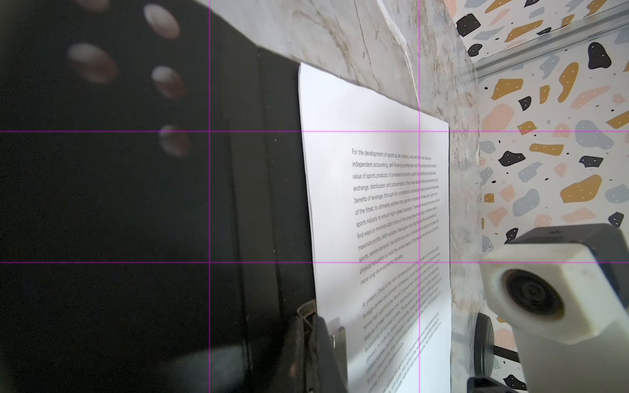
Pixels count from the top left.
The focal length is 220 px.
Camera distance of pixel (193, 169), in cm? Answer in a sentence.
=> In this image, the depth of pixel (193, 169) is roughly 6.7 centimeters.
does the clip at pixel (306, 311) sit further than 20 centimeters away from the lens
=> No.
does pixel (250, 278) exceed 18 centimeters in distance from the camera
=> No.
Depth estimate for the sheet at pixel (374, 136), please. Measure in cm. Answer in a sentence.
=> The sheet at pixel (374, 136) is at a depth of 14.4 centimeters.
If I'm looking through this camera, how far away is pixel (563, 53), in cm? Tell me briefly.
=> Pixel (563, 53) appears at a camera distance of 43.6 centimeters.
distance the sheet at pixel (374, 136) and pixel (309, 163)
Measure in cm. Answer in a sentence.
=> The real-world distance between the sheet at pixel (374, 136) and pixel (309, 163) is approximately 6.6 centimeters.
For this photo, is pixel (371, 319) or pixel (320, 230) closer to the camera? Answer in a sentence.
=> Of pixel (371, 319) and pixel (320, 230), the shallower in depth is pixel (320, 230).
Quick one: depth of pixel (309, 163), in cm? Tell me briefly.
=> The distance between the lens and pixel (309, 163) is 10.1 centimeters.
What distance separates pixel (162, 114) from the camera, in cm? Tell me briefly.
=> The picture puts pixel (162, 114) at a depth of 6.2 centimeters.
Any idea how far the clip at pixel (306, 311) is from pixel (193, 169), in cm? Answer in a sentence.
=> Going straight from the clip at pixel (306, 311) to pixel (193, 169) covers 7.3 centimeters.
